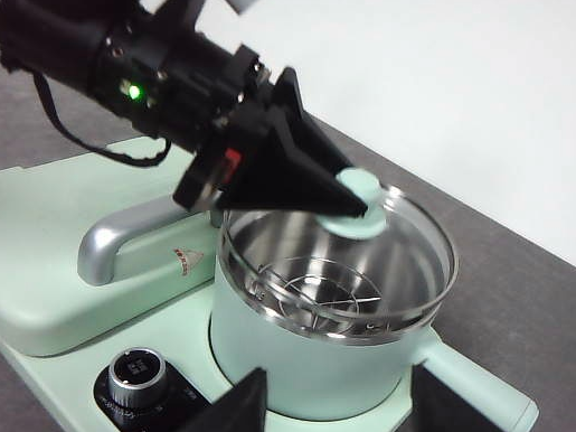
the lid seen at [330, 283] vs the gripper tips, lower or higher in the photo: higher
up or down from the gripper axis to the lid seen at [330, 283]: down
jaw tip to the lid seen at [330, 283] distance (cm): 27.1
